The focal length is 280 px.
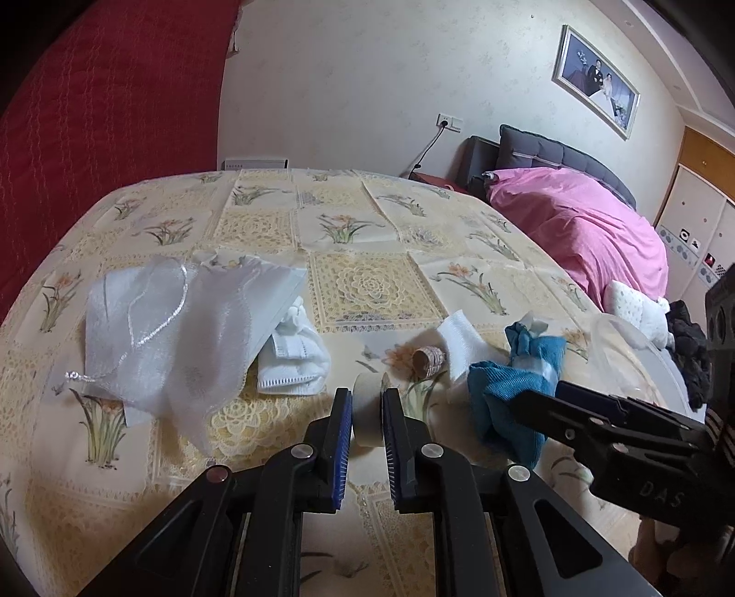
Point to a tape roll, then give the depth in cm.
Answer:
(367, 408), 11.4 cm

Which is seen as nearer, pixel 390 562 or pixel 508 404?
pixel 390 562

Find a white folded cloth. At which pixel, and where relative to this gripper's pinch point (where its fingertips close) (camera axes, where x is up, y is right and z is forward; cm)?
(459, 344), offset (2.1, 6.1, 5.4)

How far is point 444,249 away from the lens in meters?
0.314

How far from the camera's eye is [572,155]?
1.304 m

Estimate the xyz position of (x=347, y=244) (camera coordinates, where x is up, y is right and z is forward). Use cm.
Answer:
(7.7, -2.2, 27.0)

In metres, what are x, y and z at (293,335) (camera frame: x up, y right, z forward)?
(-0.006, -0.040, 0.145)

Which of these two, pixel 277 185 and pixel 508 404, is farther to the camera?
pixel 277 185

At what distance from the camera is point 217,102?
103.0cm

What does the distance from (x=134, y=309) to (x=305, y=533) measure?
0.148 metres

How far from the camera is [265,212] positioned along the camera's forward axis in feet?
0.952

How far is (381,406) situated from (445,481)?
0.167ft

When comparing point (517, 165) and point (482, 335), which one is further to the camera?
point (517, 165)

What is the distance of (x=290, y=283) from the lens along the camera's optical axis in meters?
0.137

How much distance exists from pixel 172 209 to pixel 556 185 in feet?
5.299

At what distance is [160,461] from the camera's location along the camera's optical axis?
0.328ft

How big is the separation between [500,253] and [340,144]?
1.481m

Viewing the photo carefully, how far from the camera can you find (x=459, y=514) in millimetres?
52

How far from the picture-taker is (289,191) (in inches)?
13.63
